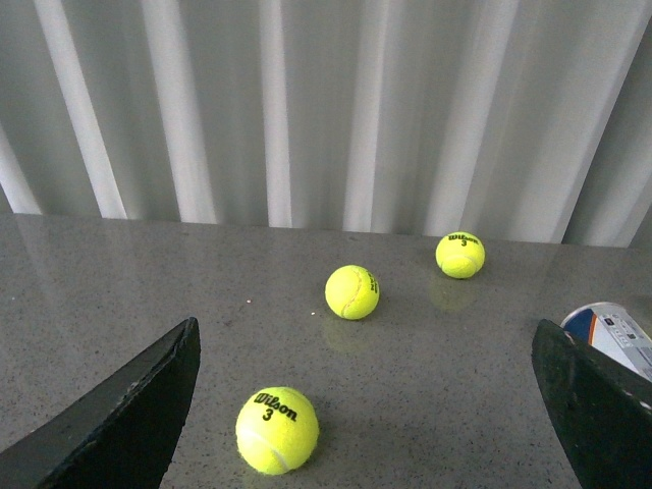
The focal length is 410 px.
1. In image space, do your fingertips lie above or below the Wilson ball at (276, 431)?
above
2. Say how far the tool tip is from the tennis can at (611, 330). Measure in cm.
39.1
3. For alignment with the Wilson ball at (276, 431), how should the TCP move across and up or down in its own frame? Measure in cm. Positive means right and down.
[-4.7, 21.0]
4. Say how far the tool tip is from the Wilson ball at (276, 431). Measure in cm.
24.9
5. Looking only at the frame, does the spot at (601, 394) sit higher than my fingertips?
no
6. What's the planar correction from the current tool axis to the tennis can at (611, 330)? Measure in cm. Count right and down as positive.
[26.5, 18.9]
